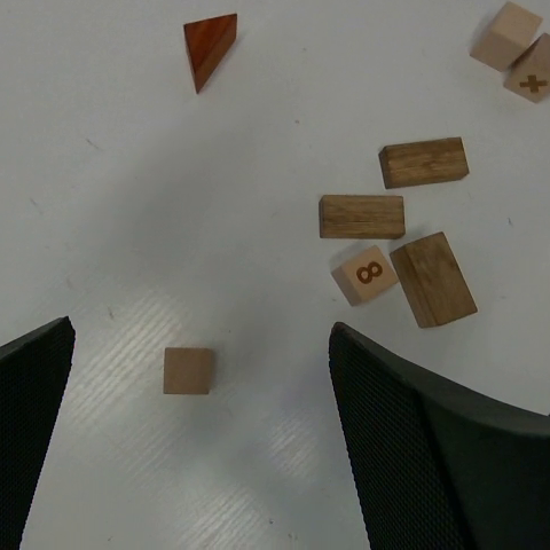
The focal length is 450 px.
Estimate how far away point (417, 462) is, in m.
0.083
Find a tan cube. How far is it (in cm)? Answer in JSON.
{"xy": [367, 275], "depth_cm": 30.5}
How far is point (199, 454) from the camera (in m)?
0.313
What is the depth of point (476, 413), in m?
0.077
